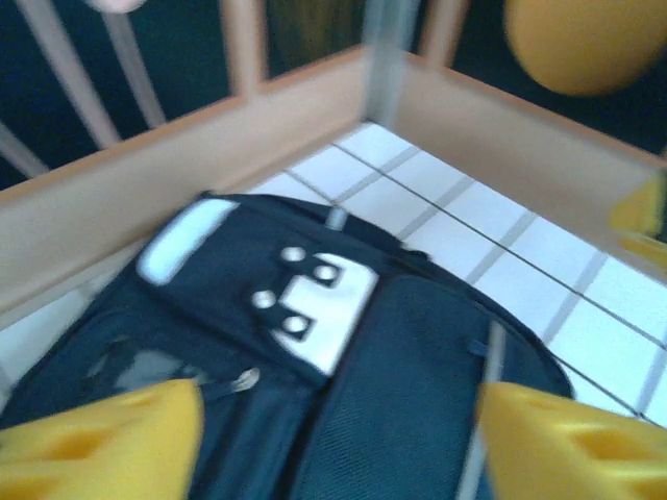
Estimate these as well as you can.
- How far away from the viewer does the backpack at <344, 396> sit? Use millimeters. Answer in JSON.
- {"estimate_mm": 303}
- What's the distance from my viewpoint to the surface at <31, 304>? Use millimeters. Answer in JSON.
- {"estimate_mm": 427}
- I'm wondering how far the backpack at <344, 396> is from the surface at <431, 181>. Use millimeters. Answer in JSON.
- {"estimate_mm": 390}
